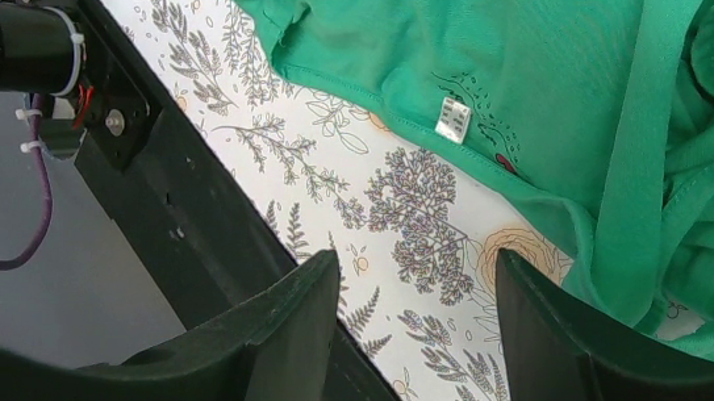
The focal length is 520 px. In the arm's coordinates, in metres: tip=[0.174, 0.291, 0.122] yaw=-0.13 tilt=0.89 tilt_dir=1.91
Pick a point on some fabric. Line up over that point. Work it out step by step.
Fabric: pixel (633, 29)
Going straight down, the gripper lands at: (518, 218)
Error right in the image ≈ 0.051 m
Error up in the image ≈ 0.068 m
Image right, in the arm's axes = (cos(yaw), sin(yaw)) = (cos(-0.13), sin(-0.13)) = (0.992, -0.130)
Image up, in the arm's axes = (-sin(yaw), cos(yaw)) = (0.130, 0.992)
Move = error right * image right + error up * image up = 0.051 * (0.992, -0.130) + 0.068 * (0.130, 0.992) = (0.059, 0.061) m
New position = tip + move = (0.174, 0.291) + (0.059, 0.061) = (0.233, 0.352) m
Distance to move = sqrt(0.059^2 + 0.061^2) = 0.085 m
Lined up before moving (within 0.02 m)? 0.085 >= 0.02, so no
